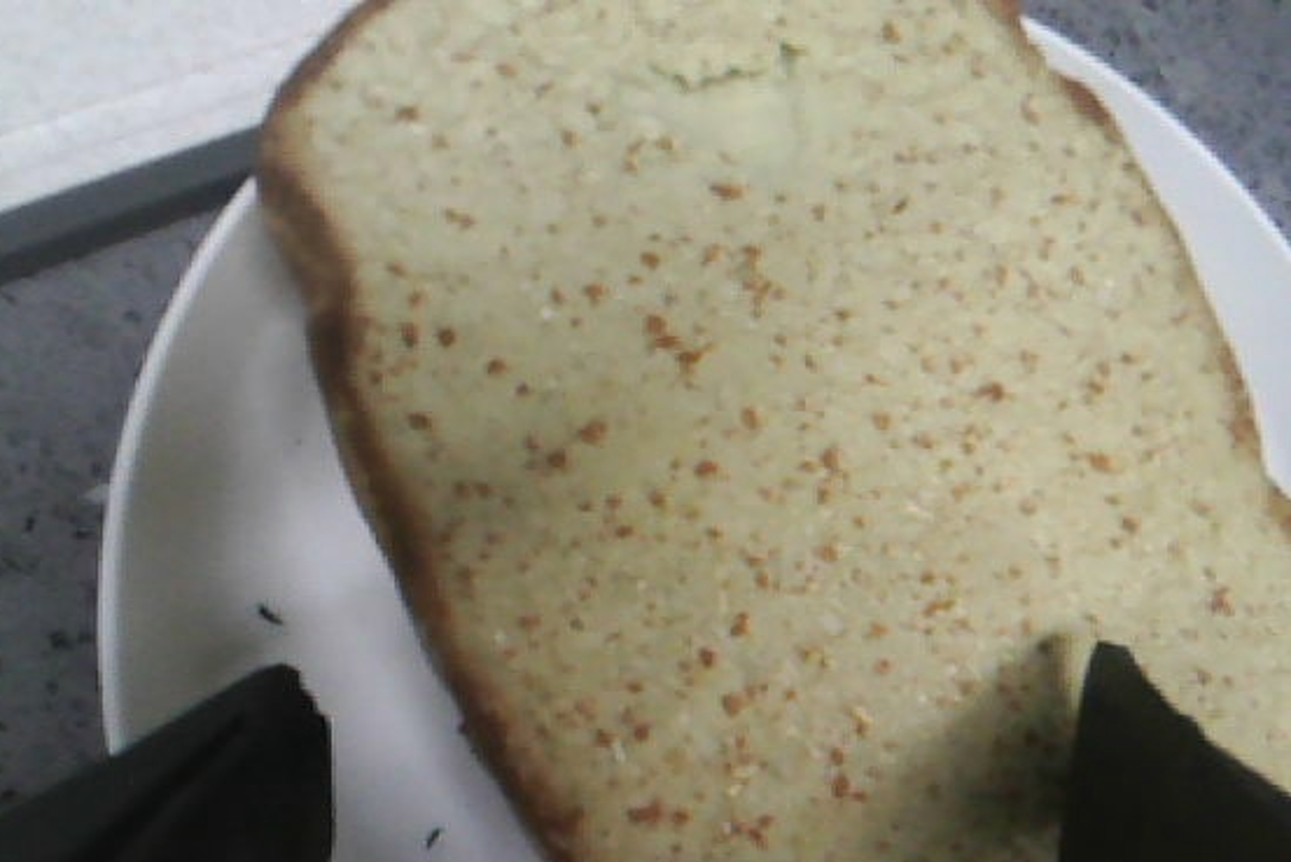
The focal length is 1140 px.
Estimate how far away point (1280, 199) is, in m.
0.211
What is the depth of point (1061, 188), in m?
0.140
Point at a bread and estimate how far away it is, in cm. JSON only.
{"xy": [773, 363], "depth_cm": 12.5}
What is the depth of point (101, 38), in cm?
14.7
